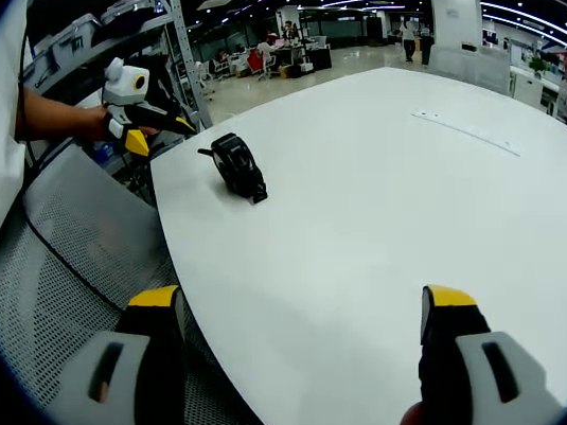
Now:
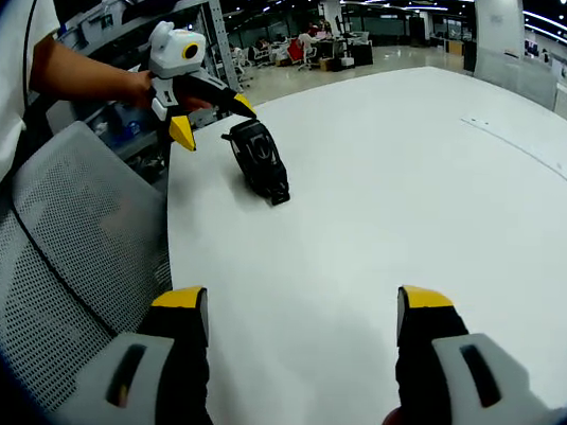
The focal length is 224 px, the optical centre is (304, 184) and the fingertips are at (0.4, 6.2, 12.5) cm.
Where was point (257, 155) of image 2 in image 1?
[237, 163]
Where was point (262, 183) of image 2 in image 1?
[244, 187]
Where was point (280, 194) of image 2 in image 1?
[259, 193]
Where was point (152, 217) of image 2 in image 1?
[147, 227]
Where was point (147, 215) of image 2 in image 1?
[143, 225]
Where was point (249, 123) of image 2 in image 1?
[227, 137]
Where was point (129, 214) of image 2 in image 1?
[129, 224]
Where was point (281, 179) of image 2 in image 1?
[258, 181]
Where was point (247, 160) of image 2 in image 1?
[229, 168]
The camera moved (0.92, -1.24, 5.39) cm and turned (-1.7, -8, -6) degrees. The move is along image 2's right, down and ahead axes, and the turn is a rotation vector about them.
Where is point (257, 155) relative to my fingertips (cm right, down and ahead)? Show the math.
Same point in image 1: (237, 163)
Lens distortion: too large to triangulate
Estimated depth ≈ 25.6 cm
Right of the camera ≈ -5.5 cm
Down from the camera ≈ -3.5 cm
From the fingertips = (right, down, depth) − fingertips = (-5.5, -3.5, 25.6) − (0.4, 6.2, 12.5) = (-5.9, -9.7, 13.1) cm
Would the fingertips close on that exact spot? no
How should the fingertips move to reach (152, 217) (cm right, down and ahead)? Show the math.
Same point in image 1: (147, 227)
Lens distortion: too large to triangulate
Estimated depth ≈ 27.0 cm
Right of the camera ≈ -22.1 cm
Down from the camera ≈ 4.8 cm
From the fingertips = (right, down, depth) − fingertips = (-22.1, 4.8, 27.0) − (0.4, 6.2, 12.5) = (-22.5, -1.4, 14.5) cm
Would the fingertips close on that exact spot? no
